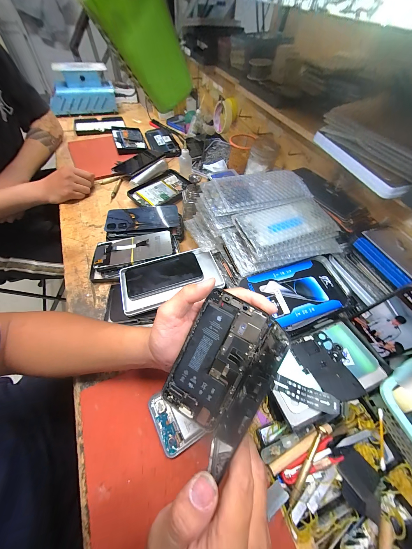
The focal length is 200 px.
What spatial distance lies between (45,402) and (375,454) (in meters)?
0.56

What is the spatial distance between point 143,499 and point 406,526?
31.5 cm

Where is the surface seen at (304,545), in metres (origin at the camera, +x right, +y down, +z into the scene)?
(0.112, 0.310, 0.229)

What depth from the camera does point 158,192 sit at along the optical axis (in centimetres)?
53.1

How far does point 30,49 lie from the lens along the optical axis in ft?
4.10

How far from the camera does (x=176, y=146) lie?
68.2 centimetres

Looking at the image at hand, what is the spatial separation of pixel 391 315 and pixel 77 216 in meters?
0.65

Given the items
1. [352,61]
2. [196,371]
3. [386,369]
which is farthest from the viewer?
[352,61]

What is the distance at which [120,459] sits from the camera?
253mm

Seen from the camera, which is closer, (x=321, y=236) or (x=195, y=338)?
(x=195, y=338)

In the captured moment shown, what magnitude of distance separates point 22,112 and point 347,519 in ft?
3.44

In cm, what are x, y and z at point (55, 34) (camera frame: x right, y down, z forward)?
(-87.6, -139.8, 116.6)

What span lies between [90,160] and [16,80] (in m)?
0.23

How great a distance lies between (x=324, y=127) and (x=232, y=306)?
35.1 cm

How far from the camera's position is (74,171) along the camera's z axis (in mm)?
497

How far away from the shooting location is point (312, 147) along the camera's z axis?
17.18 inches

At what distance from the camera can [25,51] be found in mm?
1257

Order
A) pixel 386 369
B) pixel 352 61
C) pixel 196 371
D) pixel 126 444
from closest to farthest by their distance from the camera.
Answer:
1. pixel 196 371
2. pixel 126 444
3. pixel 386 369
4. pixel 352 61

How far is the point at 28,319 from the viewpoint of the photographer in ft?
0.93

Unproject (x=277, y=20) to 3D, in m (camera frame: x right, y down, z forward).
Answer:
(0.205, -0.727, 0.573)

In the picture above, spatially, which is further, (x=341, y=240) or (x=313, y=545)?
(x=341, y=240)

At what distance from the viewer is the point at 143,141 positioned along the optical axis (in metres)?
0.69
